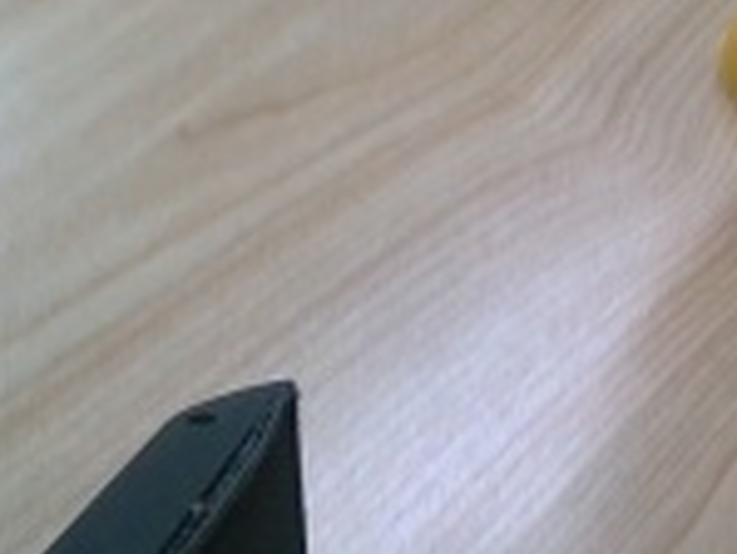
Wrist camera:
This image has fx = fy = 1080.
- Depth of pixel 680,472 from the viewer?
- around 144 mm
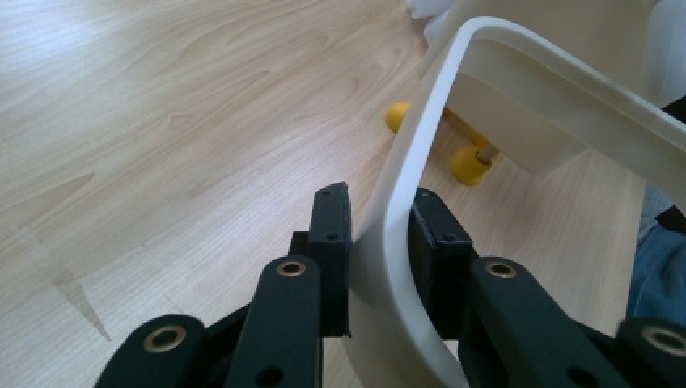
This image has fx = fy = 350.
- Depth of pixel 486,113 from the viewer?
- around 266 mm
